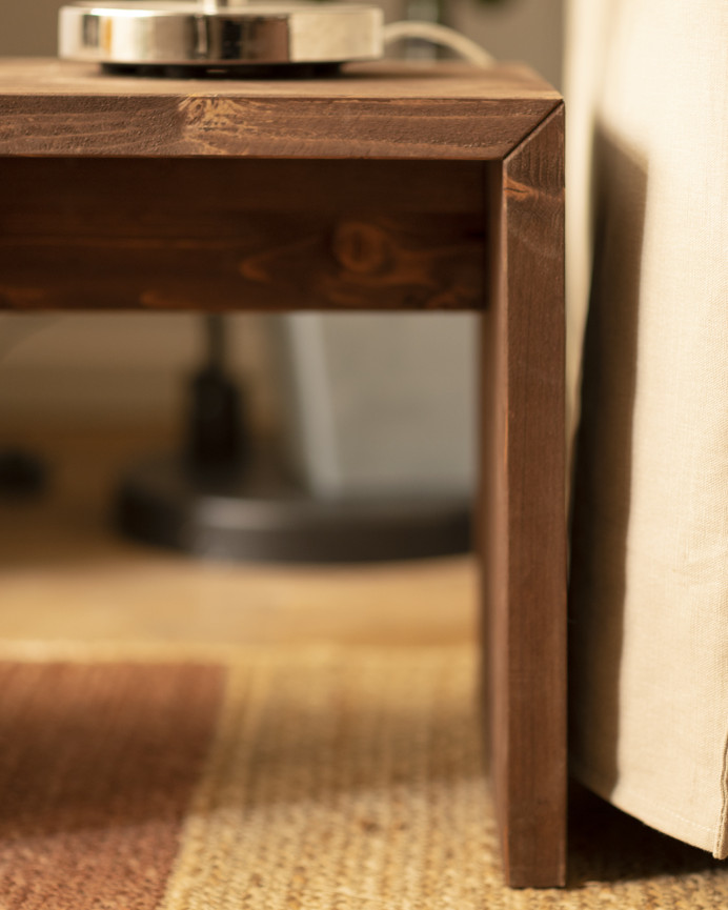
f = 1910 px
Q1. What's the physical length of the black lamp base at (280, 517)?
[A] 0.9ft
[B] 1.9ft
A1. [A] 0.9ft

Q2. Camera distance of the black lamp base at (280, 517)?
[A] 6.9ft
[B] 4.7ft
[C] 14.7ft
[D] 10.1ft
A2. [B] 4.7ft

